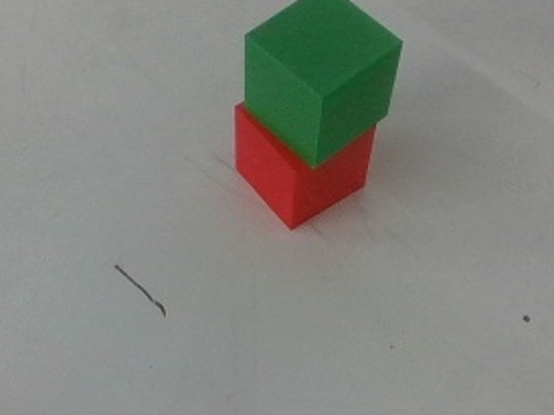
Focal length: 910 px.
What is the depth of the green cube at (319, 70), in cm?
41.8
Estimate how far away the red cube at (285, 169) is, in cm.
48.0
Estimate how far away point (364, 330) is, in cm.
44.5
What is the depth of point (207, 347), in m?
0.441
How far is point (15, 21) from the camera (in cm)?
54.8
